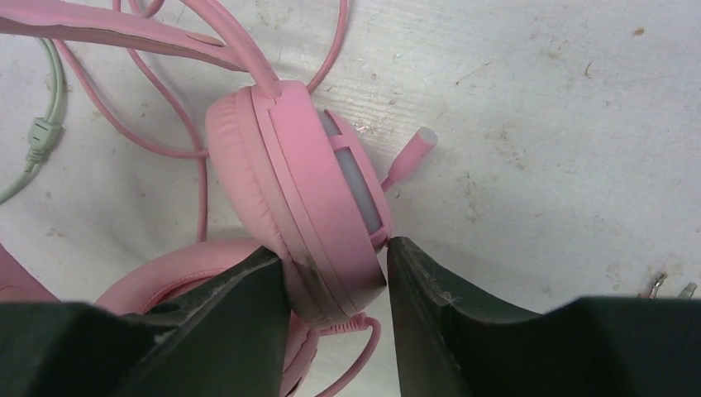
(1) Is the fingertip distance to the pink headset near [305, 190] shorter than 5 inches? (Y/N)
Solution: Y
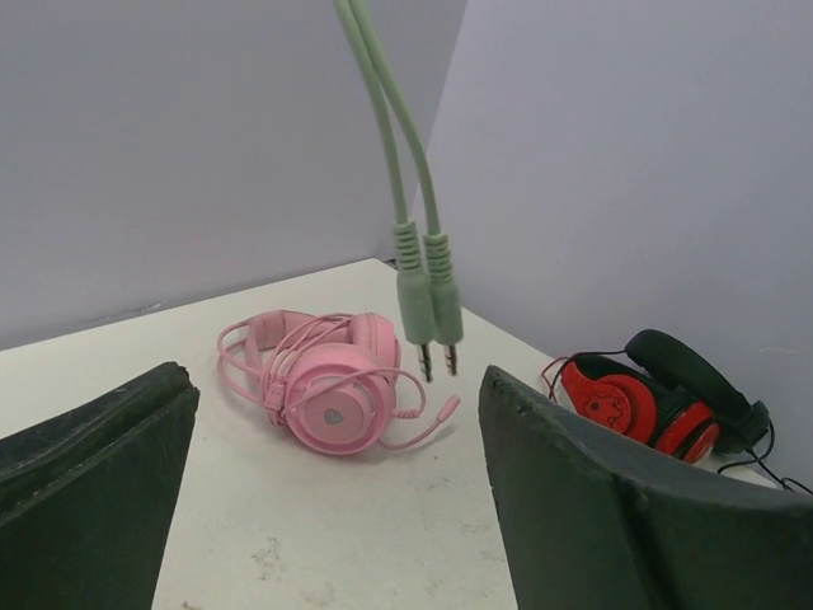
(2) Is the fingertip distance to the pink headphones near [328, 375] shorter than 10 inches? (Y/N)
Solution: N
